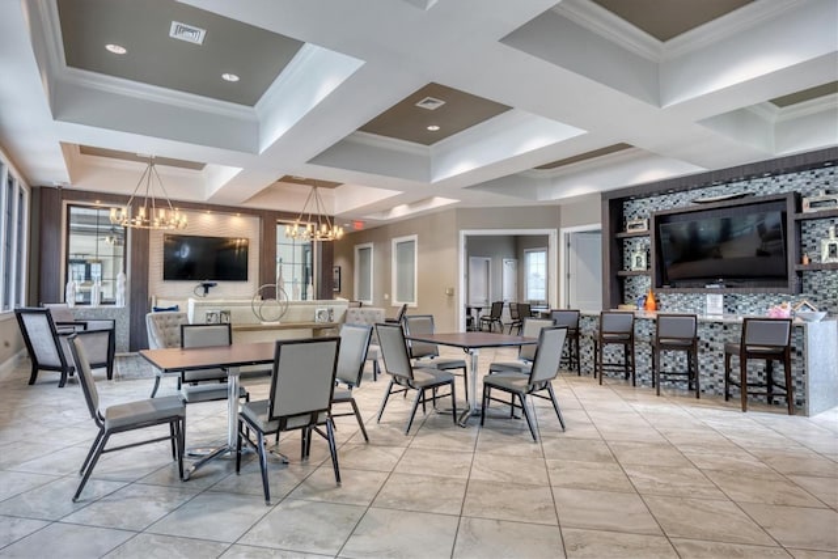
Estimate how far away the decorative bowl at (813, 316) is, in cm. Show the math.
Opposite edges: (796, 316), (825, 316)
Real size ≈ 30.1 cm
Apparent size = 825 - 796 = 29 px
Focal length ≈ 480 px
Distance from the camera = focal length · real size / apparent size = 480 · 30.1 / 29 = 498.2 cm
